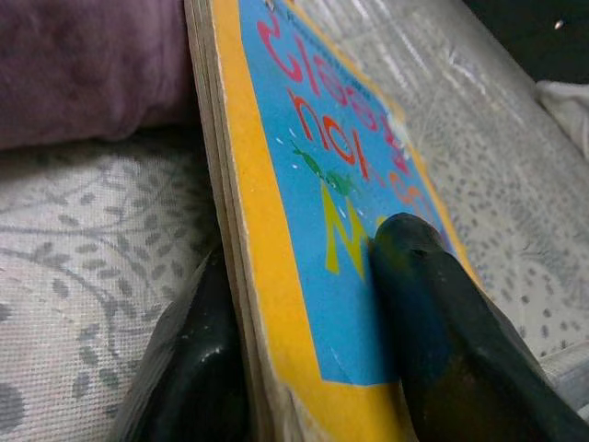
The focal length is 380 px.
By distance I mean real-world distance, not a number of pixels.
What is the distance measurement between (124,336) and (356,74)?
7.85 inches

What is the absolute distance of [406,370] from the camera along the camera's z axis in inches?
2.77

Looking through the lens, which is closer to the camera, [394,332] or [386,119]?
[394,332]

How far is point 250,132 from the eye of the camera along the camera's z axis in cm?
8.4

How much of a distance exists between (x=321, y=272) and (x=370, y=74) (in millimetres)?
225

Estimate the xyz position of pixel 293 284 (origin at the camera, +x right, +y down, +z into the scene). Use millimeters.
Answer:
(-1, 12, 68)

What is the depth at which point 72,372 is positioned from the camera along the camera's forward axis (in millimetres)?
80

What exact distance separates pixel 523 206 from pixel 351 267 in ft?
0.757

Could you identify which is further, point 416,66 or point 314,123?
point 416,66

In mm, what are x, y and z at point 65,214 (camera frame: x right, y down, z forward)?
(-60, -2, 97)

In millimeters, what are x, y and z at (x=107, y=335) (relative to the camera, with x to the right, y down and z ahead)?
(-44, 27, 87)

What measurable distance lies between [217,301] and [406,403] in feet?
0.136

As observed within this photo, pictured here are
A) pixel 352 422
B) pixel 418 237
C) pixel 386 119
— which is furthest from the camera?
pixel 386 119

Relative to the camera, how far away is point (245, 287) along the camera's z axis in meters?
0.063

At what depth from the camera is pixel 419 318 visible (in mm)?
69

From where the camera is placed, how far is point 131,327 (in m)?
0.090

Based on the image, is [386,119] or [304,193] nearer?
[304,193]

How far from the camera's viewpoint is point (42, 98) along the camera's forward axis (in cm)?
8.1

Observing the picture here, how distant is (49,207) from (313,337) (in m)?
0.077

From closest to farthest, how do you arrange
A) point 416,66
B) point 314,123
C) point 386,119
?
point 314,123
point 386,119
point 416,66

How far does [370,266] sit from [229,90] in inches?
2.11

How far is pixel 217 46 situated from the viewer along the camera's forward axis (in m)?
0.090

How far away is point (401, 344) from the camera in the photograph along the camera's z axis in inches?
2.89
